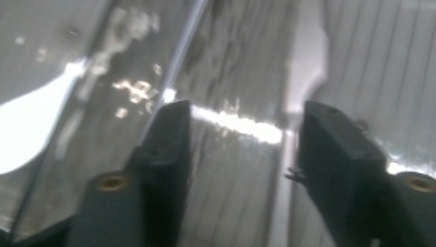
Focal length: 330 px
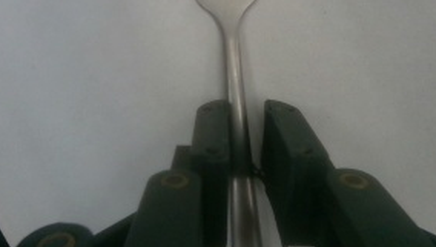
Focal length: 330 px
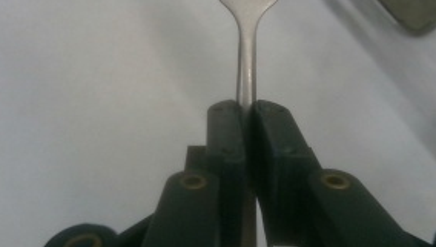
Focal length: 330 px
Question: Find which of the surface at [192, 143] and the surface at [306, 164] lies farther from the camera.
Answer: surface at [192, 143]

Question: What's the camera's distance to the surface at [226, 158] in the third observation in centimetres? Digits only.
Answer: 7.6

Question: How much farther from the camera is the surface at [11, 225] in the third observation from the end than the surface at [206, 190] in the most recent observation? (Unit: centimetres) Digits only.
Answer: 4.7

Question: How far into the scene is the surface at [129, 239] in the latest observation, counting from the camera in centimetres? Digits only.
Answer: 6.3

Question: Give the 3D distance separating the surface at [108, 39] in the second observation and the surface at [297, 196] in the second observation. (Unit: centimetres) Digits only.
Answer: 7.9

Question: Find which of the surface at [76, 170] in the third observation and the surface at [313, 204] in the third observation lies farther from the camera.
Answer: surface at [76, 170] in the third observation

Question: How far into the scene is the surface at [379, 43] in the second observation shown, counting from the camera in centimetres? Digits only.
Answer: 10.7

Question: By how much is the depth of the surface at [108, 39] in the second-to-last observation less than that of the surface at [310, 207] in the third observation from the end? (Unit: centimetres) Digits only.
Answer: 6.1

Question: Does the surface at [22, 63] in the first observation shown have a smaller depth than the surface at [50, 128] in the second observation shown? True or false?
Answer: false

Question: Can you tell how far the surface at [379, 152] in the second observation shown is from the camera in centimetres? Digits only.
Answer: 11.1

